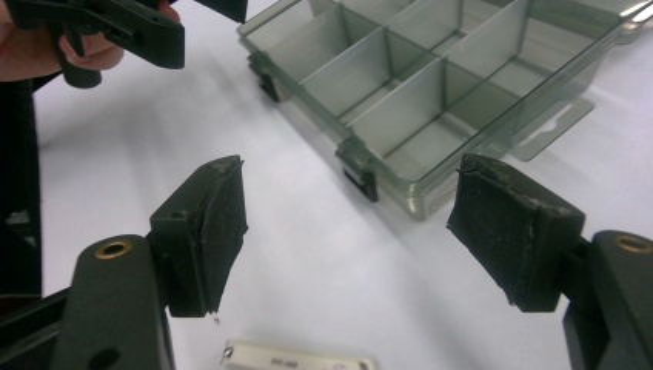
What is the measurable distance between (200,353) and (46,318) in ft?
0.402

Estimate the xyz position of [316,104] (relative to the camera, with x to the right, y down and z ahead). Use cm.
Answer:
(-0.5, -4.5, 18.4)

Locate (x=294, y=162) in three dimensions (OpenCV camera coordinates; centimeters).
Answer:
(-2.0, -1.5, 21.9)

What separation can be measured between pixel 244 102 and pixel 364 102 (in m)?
0.103

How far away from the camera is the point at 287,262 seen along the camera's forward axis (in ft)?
0.597

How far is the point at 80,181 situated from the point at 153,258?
0.903ft

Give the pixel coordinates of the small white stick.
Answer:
(298,361)

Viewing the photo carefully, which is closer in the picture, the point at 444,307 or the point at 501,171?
the point at 501,171

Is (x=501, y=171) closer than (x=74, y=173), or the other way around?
(x=501, y=171)

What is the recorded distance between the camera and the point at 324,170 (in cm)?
20.8

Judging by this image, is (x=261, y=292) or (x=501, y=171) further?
(x=261, y=292)

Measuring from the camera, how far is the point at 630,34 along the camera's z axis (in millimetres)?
191

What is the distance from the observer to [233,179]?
3.60 inches

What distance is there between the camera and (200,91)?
0.298 metres

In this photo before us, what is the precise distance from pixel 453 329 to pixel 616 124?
13.5cm

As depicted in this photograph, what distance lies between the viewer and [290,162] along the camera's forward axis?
22.0 cm

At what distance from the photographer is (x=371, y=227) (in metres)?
0.178

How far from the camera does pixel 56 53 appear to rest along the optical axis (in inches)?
9.03
